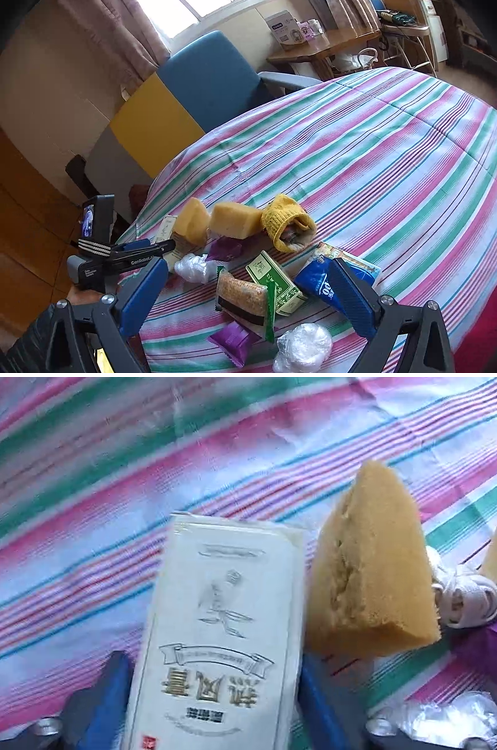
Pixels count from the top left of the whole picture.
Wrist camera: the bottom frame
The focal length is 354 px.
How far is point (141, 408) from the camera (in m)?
0.20
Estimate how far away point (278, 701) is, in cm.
10.4
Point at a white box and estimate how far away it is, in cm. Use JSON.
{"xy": [221, 658], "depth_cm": 11.1}
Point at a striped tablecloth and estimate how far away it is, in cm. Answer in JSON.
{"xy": [221, 405], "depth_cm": 20.0}
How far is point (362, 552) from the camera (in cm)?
10.9
